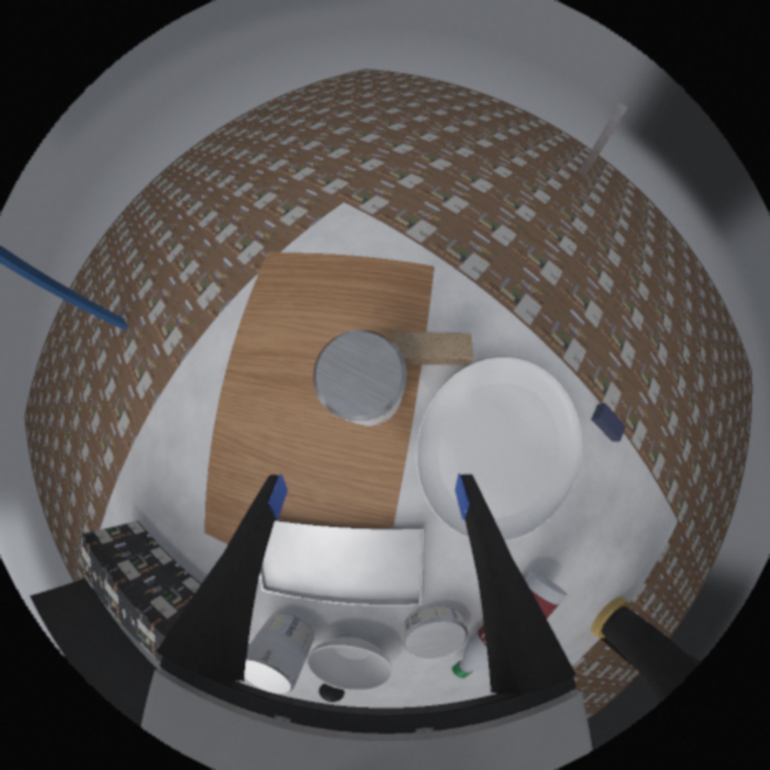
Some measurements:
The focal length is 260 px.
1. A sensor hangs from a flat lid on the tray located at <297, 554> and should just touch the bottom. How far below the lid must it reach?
about 0.012 meters
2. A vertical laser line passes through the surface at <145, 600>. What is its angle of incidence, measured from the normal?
about 90°
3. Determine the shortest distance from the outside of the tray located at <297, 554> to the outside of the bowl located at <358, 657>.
about 0.054 meters
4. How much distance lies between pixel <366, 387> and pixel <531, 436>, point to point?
about 0.228 meters
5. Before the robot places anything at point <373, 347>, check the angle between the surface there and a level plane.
about 0°
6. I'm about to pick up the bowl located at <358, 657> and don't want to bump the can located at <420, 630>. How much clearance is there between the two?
about 0.025 meters
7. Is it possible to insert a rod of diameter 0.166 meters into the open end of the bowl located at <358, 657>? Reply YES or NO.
NO
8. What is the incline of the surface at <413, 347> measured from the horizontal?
about 0°
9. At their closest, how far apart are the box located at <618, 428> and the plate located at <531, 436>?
about 0.039 meters
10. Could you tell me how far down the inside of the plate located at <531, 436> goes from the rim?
about 0.017 meters
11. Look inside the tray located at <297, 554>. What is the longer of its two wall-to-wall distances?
about 0.205 meters
